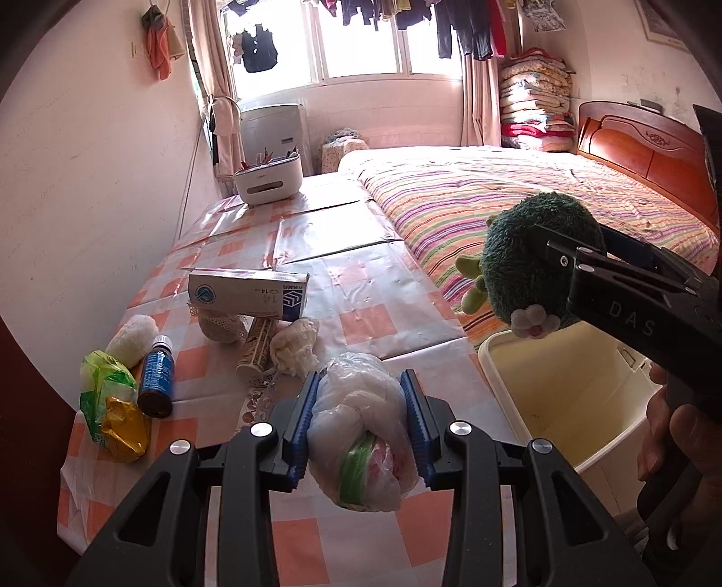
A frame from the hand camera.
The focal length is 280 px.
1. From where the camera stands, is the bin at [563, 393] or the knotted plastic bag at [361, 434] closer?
The knotted plastic bag.
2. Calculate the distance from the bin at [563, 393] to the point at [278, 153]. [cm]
217.6 cm.
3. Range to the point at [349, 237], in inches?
19.7 in.
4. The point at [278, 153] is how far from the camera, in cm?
179.7 cm.
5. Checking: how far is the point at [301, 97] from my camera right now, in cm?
197.7 cm.
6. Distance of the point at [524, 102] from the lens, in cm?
163.9 cm.
